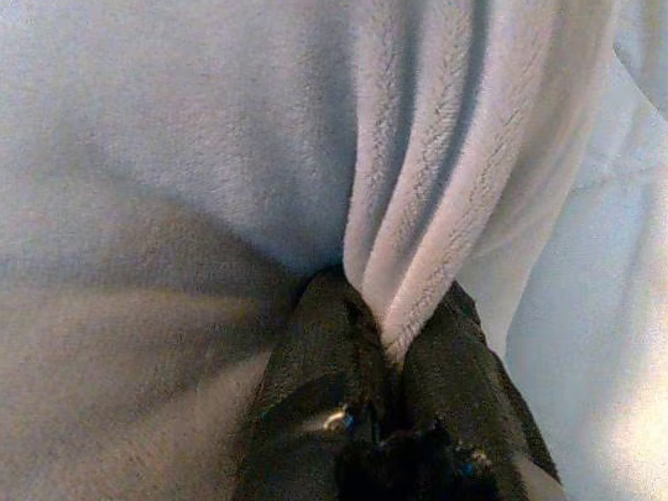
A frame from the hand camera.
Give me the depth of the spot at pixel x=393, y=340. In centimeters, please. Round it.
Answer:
7 centimeters
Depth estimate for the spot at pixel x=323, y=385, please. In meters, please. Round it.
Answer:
0.06 meters
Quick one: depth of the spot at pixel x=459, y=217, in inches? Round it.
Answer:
3 inches
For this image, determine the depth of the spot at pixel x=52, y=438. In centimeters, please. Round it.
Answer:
6 centimeters
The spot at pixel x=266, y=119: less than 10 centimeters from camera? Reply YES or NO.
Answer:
YES
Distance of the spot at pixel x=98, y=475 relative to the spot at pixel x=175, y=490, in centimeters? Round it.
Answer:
1 centimeter
